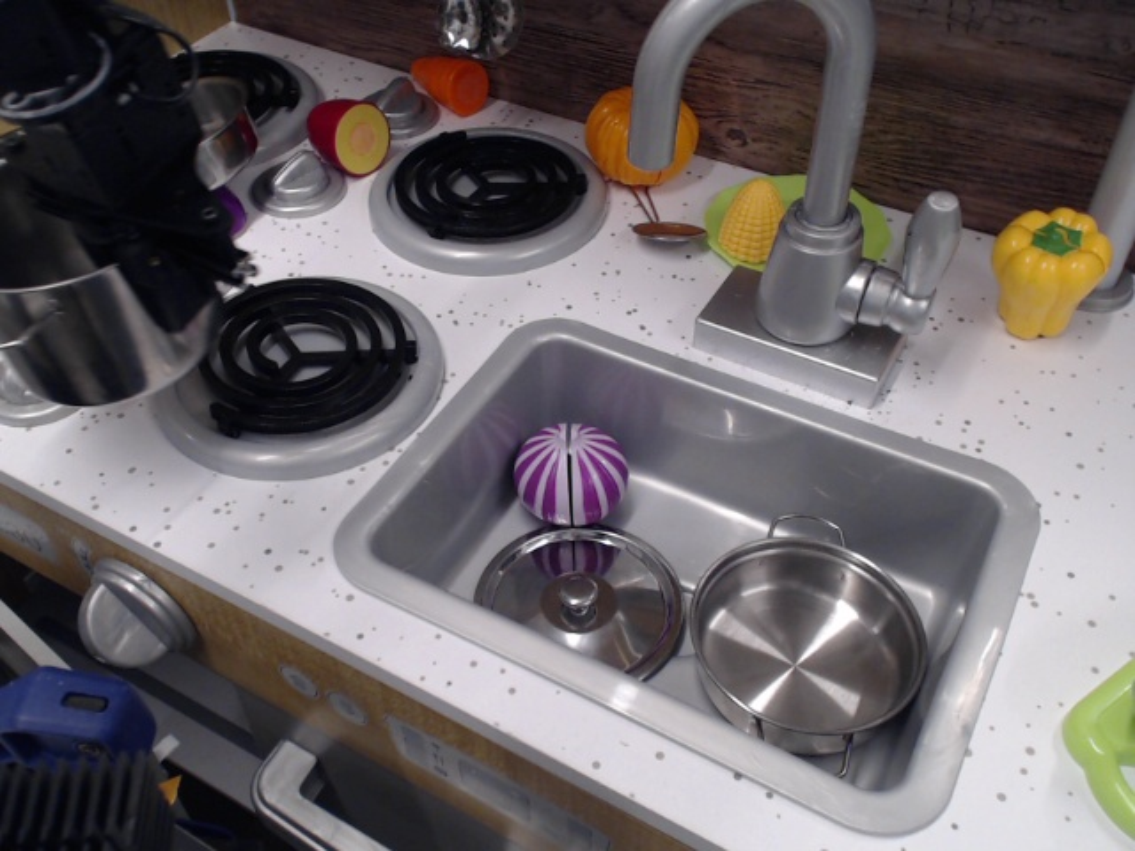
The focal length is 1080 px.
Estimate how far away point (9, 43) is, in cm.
30.9
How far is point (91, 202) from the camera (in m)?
0.361
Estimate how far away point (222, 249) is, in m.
0.360
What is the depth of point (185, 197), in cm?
35.9
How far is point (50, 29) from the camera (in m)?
0.308
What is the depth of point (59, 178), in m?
0.359
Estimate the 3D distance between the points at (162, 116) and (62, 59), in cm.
4.5
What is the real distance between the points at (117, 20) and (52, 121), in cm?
4.5
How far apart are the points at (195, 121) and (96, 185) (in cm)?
4.4
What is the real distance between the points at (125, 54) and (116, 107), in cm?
1.7
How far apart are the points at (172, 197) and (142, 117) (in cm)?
2.7
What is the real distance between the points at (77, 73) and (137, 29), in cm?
3.0
